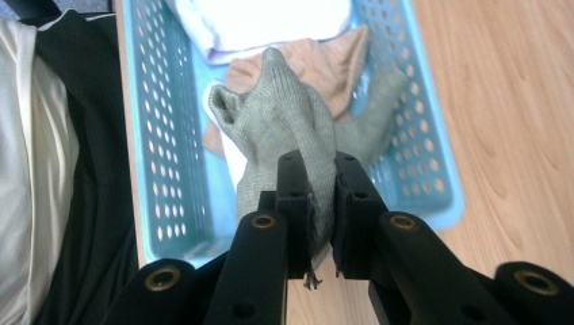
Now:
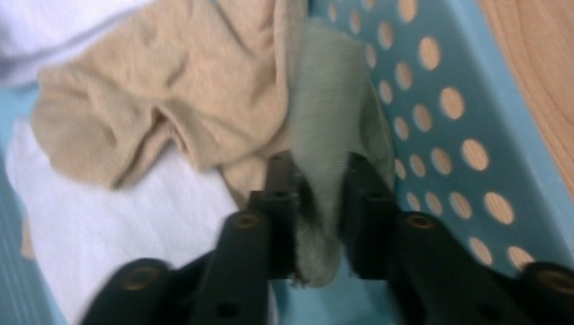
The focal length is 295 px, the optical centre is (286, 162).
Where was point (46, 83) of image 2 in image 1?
[235, 66]
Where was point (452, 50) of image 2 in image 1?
[421, 89]
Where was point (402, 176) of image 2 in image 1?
[395, 145]
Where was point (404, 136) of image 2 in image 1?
[399, 124]
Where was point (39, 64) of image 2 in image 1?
[230, 56]
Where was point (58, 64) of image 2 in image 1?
[242, 59]
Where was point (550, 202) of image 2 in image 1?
[441, 139]
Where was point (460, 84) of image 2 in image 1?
[422, 100]
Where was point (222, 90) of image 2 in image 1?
[318, 88]
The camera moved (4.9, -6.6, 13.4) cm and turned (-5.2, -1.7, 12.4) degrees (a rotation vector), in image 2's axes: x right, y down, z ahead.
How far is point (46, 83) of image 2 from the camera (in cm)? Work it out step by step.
In image 1: (235, 66)
Lens distortion: small
Corrected for the turn = (235, 66) rotated by (5.2, 1.7, -12.4) degrees = (220, 49)
Parallax in x = 220 − 46 = 174 px
Pixels from centre = 220 − 286 = -66 px
Depth = (focal length × move right − pixels from centre × move ahead) / parallax = (295 × 4.9 − (-66) × 13.4) / 174 = (1445.5 − (-884.4)) / 174 = 2329.9 / 174 = 13.4 cm
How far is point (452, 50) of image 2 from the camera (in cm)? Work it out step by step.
In image 1: (421, 89)
Lens distortion: small
Corrected for the turn = (421, 89) rotated by (5.2, 1.7, -12.4) degrees = (413, 29)
Parallax in x = 413 − 452 = -39 px
Pixels from centre = 413 − 286 = 127 px
Depth = (focal length × move right − pixels from centre × move ahead) / parallax = (295 × 4.9 − 127 × 13.4) / (-39) = (1445.5 − 1701.8) / (-39) = -256.3 / (-39) = 6.6 cm
